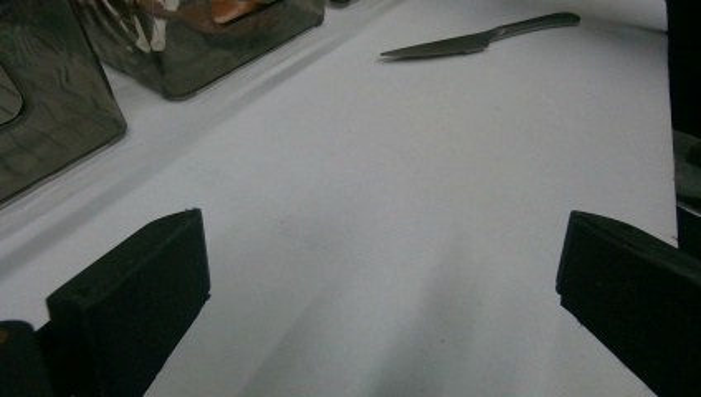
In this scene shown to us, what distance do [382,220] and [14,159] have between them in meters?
0.155

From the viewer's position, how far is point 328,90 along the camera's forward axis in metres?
0.228

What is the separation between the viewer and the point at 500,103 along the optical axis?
0.793ft

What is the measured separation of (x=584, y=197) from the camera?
0.632 ft

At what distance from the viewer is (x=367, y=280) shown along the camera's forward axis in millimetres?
146

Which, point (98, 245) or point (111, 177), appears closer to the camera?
point (98, 245)

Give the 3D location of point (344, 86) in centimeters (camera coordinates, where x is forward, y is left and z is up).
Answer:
(23.3, 0.4, 7.2)

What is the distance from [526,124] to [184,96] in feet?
0.689

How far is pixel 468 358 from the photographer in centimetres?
13.1

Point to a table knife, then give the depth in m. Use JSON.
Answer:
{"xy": [481, 40], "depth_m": 0.294}

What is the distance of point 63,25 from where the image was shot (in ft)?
0.451

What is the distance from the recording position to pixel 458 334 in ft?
0.446

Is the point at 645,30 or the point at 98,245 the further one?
the point at 645,30

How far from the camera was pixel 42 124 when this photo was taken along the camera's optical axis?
0.481 feet

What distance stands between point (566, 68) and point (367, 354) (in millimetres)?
279

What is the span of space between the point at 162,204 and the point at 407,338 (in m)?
0.119

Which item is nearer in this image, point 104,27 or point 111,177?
point 111,177

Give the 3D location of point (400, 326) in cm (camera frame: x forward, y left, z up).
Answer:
(13.6, -1.9, -4.9)
